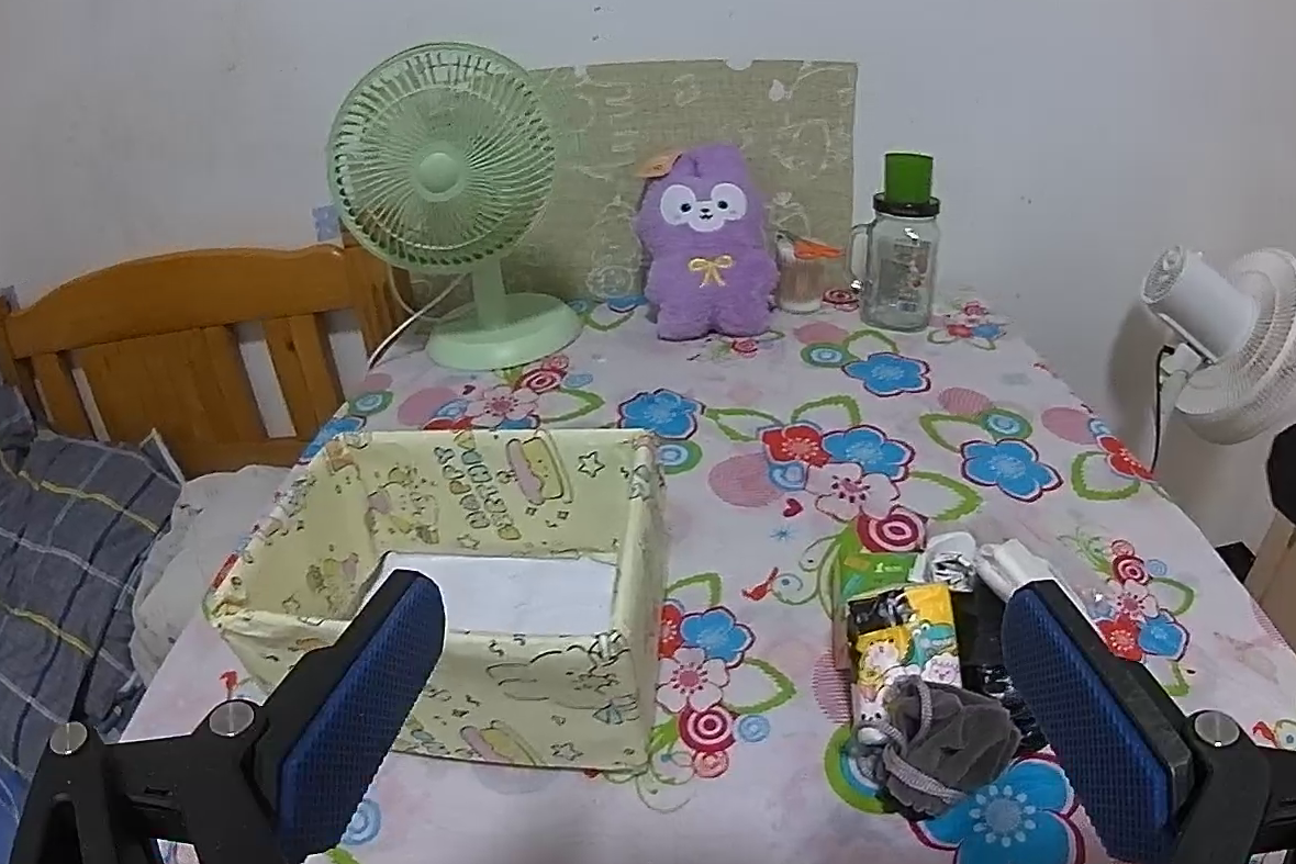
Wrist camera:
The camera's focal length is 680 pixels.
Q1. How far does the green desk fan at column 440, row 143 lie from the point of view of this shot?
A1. About 51.0 cm.

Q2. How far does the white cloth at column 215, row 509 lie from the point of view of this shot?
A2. About 57.9 cm.

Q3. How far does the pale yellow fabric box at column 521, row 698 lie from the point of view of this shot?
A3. About 24.2 cm.

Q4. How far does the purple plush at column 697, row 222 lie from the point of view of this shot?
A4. About 68.9 cm.

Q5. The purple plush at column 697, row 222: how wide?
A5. About 12.7 cm.

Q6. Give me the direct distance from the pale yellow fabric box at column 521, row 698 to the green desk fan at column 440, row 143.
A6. About 45.1 cm.

